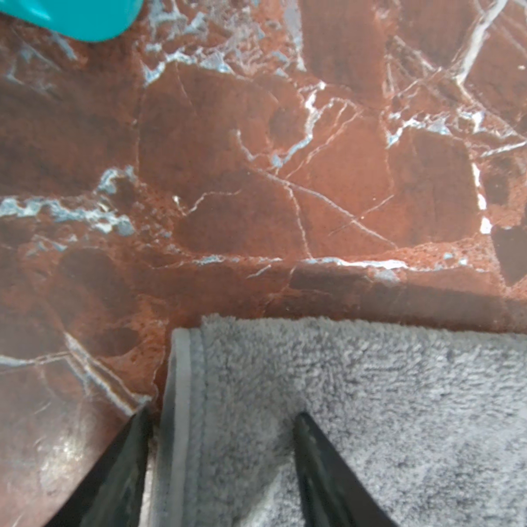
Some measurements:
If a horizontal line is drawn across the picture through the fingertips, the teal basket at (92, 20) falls above it.
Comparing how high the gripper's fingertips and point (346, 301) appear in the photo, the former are lower.
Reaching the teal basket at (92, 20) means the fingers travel 0.034 meters left, 0.106 meters up and 0.038 meters forward.
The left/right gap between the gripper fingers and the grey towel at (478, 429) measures 0.097 meters right.
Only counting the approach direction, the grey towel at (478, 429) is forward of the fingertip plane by 0.010 meters.
